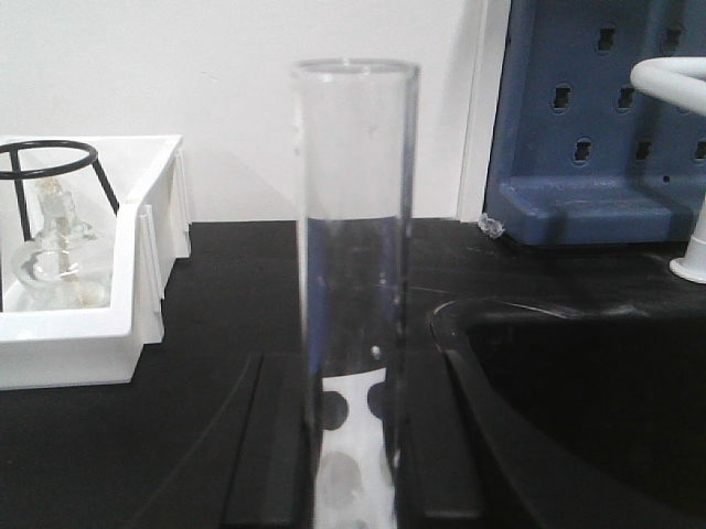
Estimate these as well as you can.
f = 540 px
Question: camera to the spot at (152, 434) distance pls
A. 0.161 meters
B. 0.079 meters
C. 0.038 meters
D. 0.328 meters
Answer: D

Question: Is the spot at (43, 365) less than 0.5 meters out from the lens?
A. Yes
B. No
Answer: A

Question: the depth at the spot at (578, 176)?
A. 1.033 meters
B. 0.601 meters
C. 1.778 meters
Answer: B

